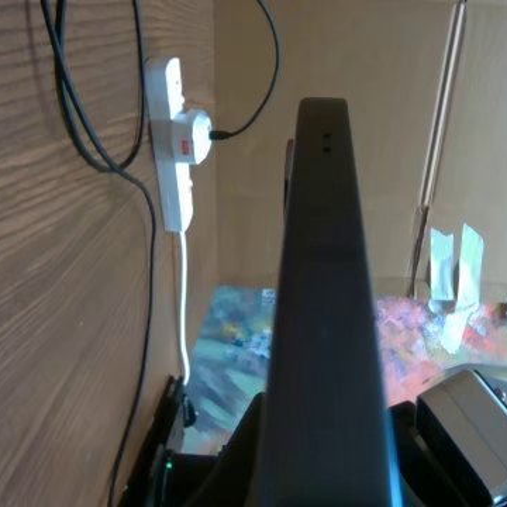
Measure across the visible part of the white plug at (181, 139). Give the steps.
Actual span ≈ 19.7 cm
Opposite edges: (172, 58), (191, 216)
Span in pixels = √((191 − 172)² + (216 − 58)²) = 159 px
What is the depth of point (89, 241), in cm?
36.5
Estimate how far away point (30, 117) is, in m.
0.274
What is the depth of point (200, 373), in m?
1.183
